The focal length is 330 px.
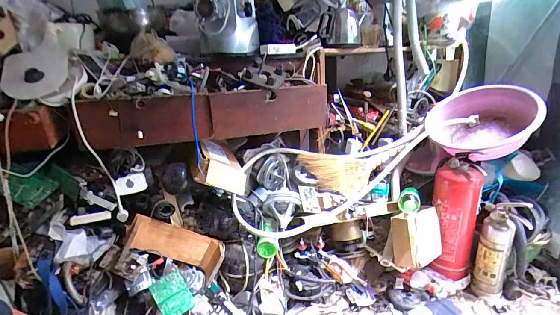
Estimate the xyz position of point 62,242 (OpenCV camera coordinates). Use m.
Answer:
(-0.602, 0.236, 0.906)

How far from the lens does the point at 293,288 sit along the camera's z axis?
113.4 centimetres

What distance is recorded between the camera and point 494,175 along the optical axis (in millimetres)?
1169

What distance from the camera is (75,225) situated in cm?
95.9

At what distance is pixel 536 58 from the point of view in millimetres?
1248

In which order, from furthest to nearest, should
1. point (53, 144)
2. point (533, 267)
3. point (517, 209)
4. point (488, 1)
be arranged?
1. point (488, 1)
2. point (533, 267)
3. point (517, 209)
4. point (53, 144)

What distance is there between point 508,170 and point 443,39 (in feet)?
2.04

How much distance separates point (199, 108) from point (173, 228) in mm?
402

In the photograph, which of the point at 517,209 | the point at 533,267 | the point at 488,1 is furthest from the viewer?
the point at 488,1

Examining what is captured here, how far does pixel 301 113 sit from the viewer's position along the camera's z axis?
1068 mm

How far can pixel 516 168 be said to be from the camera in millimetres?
1195

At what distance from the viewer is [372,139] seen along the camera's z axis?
131.2cm

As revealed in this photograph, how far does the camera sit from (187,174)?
3.568 feet

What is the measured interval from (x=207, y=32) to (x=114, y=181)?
0.57m

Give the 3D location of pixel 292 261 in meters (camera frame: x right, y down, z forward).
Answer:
(0.045, 0.372, 1.172)

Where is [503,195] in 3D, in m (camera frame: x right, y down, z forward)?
(0.818, 0.139, 1.198)

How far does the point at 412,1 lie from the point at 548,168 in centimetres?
86.9

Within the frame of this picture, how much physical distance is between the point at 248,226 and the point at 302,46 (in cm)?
73.2

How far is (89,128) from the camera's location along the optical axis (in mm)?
939

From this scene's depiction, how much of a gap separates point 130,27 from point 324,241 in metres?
1.00

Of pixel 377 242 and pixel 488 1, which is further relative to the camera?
pixel 488 1

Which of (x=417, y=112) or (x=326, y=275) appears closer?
(x=326, y=275)

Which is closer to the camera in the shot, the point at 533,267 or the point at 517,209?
the point at 517,209
